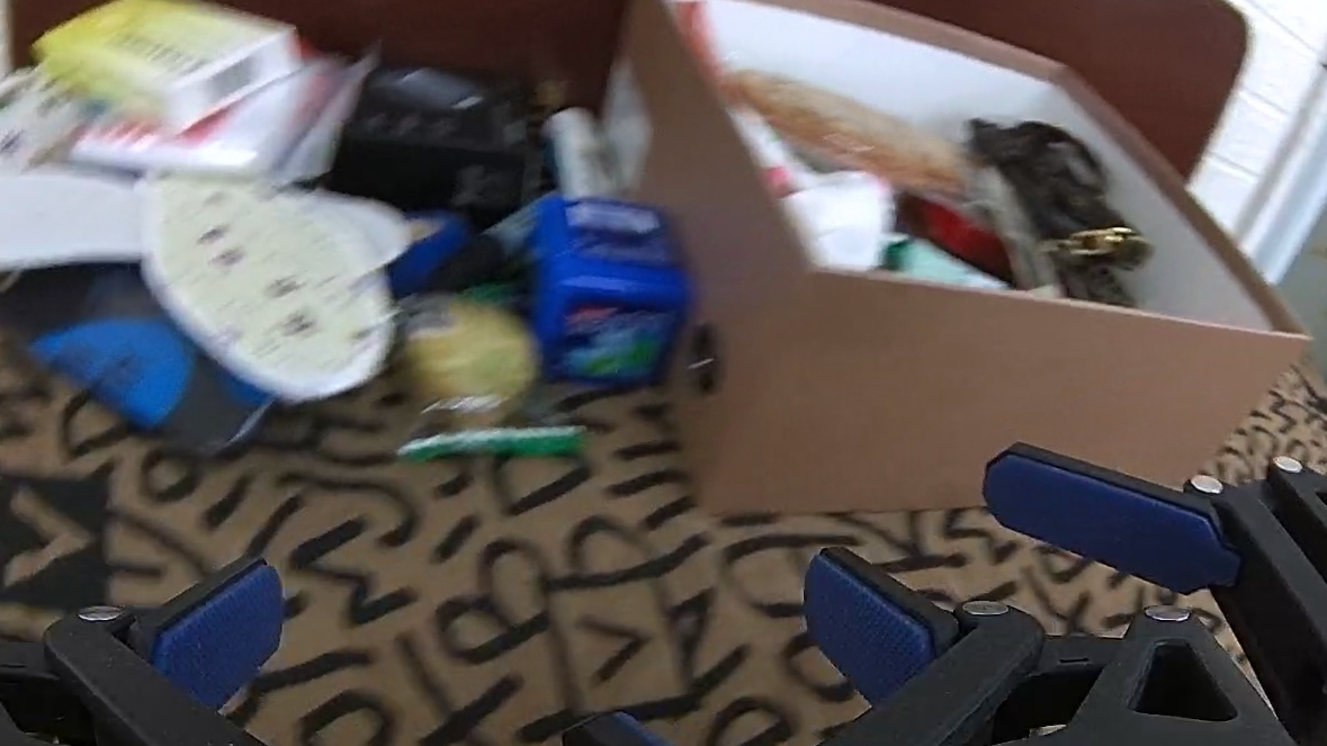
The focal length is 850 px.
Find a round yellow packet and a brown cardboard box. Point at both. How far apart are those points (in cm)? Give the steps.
Round yellow packet: at (468, 352), depth ≈ 30.9 cm
Brown cardboard box: at (941, 409), depth ≈ 27.1 cm
Difference in the image plane ≈ 16.7 cm
Depth difference = 30.9 - 27.1 = 3.8 cm
Straight-line distance = sqrt(difference in the image plane^2 + depth difference^2) = sqrt(16.7^2 + 3.8^2) = 17.1 cm
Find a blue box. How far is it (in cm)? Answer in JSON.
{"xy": [609, 290], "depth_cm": 30.8}
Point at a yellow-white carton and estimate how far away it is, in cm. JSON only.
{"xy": [170, 60], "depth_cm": 31.2}
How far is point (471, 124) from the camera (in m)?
0.386
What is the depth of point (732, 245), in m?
0.282
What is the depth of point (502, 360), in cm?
31.1
